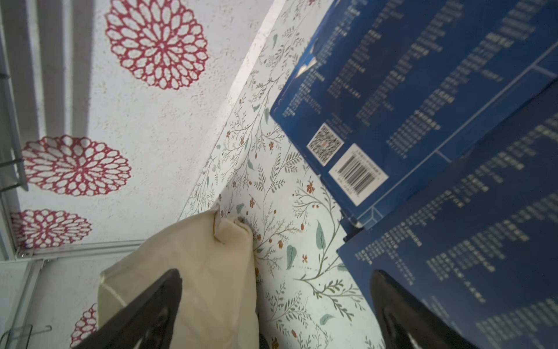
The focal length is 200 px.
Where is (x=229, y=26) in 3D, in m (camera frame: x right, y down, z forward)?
(-0.097, -0.280, 0.404)

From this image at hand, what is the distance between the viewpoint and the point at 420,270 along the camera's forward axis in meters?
0.127

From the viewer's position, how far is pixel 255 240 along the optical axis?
13.72 inches

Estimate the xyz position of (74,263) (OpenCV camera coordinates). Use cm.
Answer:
(-69.9, 29.9, 67.5)

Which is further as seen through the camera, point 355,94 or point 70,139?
point 70,139

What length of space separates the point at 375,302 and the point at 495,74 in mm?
124

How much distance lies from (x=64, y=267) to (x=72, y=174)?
1.242ft

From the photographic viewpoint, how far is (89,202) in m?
0.581

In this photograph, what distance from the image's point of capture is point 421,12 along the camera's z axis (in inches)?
4.79

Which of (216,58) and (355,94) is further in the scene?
(216,58)

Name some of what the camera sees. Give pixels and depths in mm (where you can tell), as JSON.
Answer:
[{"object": "books", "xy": [407, 90], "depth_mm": 126}, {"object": "bag", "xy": [196, 272]}]

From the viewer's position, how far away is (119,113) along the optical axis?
446mm

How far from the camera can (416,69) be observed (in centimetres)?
12.3

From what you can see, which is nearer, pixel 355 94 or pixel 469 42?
pixel 469 42

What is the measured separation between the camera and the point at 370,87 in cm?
14.1

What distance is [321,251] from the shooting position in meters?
0.242

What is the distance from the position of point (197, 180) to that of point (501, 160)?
2.101 ft

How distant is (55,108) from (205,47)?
0.323 meters
